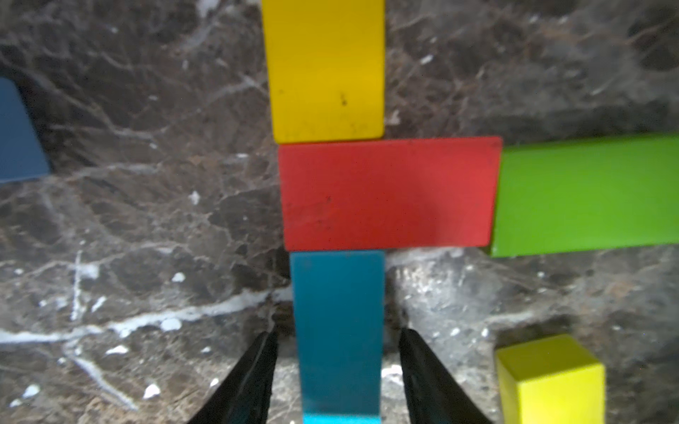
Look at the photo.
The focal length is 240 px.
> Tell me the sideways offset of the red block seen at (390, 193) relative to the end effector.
0.6 inches to the right.
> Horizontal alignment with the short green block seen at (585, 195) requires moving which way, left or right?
Right.
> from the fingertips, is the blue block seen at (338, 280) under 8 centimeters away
Yes.
